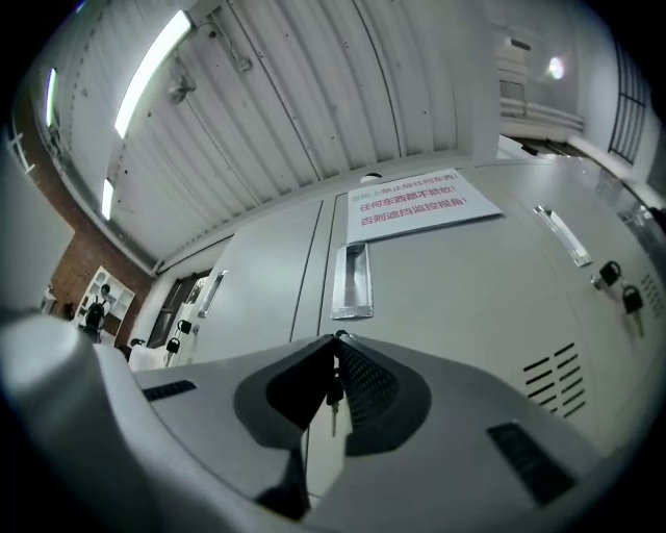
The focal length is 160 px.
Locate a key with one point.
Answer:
[333,397]

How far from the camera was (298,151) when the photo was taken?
117.4cm

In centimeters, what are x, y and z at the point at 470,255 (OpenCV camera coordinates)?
(14.2, -0.7, 13.6)

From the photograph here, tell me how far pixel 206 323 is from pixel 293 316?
0.196 metres

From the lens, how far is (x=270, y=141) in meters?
1.095

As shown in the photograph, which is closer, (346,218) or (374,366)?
(374,366)

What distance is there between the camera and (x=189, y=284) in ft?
7.490

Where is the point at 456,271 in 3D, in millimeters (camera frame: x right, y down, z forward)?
(120, 9, 134)

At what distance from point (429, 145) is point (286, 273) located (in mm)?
1518

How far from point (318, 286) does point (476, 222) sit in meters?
0.214

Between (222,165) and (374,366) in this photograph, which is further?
(222,165)

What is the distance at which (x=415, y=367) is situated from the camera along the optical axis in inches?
2.45

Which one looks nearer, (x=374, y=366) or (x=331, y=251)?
(x=374, y=366)

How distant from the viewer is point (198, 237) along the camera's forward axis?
2103 millimetres

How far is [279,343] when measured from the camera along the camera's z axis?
0.158 m

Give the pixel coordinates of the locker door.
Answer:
[469,303]

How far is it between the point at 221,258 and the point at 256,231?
0.399 ft

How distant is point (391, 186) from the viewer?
262 millimetres

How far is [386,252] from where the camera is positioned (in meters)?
0.181
